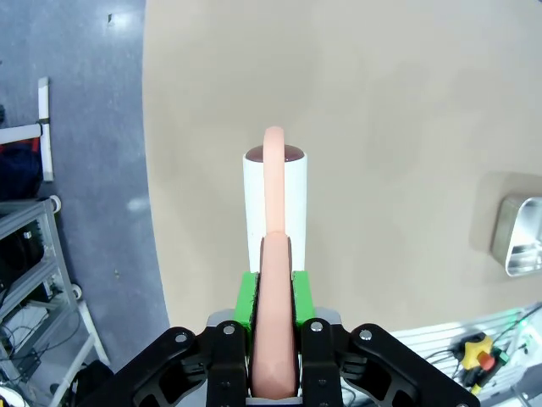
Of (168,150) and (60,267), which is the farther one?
(60,267)

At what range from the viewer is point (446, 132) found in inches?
14.20

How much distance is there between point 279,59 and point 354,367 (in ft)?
1.086

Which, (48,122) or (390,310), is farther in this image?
(48,122)

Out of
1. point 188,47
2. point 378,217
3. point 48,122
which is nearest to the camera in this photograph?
point 188,47

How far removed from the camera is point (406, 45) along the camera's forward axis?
32.8 cm

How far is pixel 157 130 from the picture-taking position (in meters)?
0.355

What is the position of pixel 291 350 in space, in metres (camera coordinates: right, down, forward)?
(0.008, 0.053, 0.106)

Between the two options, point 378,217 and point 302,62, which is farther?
point 378,217

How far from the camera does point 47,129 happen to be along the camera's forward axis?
42.08 inches

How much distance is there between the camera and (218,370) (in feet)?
0.286

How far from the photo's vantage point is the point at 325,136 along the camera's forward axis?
14.25 inches

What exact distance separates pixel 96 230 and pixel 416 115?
4.341 feet

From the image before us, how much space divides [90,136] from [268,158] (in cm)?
123.9

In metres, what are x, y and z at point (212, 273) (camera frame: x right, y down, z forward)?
(-0.079, 0.090, 0.411)

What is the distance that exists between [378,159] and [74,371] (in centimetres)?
167.2

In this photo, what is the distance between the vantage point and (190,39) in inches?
12.74

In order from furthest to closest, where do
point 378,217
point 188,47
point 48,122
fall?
point 48,122 → point 378,217 → point 188,47

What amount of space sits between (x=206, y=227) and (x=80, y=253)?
1.212m

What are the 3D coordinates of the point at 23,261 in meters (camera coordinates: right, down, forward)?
(-1.086, 0.235, 1.025)

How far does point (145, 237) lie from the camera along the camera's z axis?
1.245 meters

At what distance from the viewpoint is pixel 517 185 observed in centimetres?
38.4

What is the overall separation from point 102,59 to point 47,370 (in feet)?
5.671
